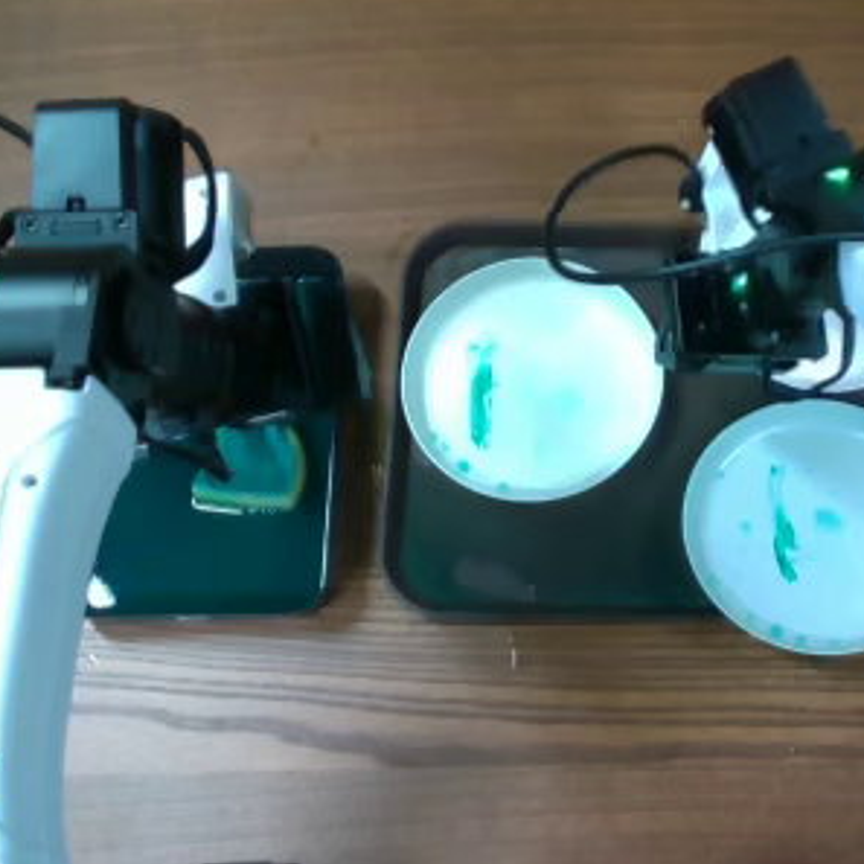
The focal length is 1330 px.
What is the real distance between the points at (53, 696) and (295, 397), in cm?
23.8
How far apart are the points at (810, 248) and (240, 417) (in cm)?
29.2
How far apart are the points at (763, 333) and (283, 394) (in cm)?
27.8
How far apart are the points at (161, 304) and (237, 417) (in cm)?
14.1
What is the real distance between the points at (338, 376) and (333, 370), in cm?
0.4
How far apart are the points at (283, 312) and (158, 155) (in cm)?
11.0
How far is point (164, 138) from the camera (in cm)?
57.3
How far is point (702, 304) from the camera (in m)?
0.789
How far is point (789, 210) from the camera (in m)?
0.643
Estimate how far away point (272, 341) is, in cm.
65.9
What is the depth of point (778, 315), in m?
0.751
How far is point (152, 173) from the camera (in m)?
0.567
